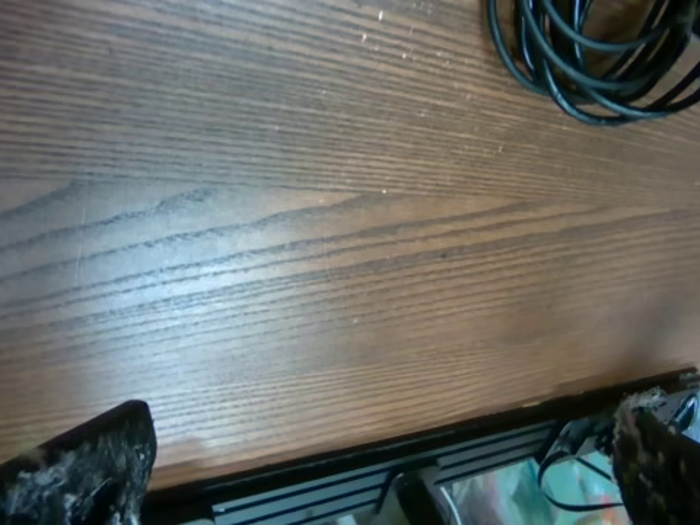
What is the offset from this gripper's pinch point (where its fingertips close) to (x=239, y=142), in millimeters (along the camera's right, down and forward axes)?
(-52, -83, 104)

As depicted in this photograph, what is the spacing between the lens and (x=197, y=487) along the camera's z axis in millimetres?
310

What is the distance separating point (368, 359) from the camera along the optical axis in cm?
30.4

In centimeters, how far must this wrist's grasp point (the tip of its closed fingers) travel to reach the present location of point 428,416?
29.2

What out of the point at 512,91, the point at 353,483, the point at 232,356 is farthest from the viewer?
the point at 353,483

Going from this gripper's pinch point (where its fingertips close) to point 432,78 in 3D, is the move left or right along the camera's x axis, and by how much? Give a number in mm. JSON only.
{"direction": "right", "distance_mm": 30}

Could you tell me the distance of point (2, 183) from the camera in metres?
0.178

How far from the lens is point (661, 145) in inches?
11.47

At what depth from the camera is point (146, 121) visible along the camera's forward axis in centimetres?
18.3

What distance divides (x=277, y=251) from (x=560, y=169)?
0.562ft

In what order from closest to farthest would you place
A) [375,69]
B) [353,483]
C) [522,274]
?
[375,69] < [522,274] < [353,483]

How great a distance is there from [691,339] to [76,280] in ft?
1.850

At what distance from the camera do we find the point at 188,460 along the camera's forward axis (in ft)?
0.974

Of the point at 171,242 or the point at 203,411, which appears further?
the point at 203,411

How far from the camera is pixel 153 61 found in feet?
0.566

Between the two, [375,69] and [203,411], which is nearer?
[375,69]

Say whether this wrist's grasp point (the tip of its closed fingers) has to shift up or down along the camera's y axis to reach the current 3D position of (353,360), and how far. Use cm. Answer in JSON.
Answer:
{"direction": "down", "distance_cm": 2.8}

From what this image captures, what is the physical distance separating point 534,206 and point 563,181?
2.3cm

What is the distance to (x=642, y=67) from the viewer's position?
0.778ft

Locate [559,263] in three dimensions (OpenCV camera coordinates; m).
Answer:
(0.147, 0.001, 0.321)

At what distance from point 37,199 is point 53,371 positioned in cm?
8.8

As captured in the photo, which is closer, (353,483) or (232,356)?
(232,356)

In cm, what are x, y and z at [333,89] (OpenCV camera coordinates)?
(-0.7, -7.2, 20.0)

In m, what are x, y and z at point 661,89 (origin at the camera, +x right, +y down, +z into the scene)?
(0.184, -0.102, 0.263)

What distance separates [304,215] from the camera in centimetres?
22.9

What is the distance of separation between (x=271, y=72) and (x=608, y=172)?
0.220 metres

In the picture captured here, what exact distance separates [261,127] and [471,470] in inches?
13.71
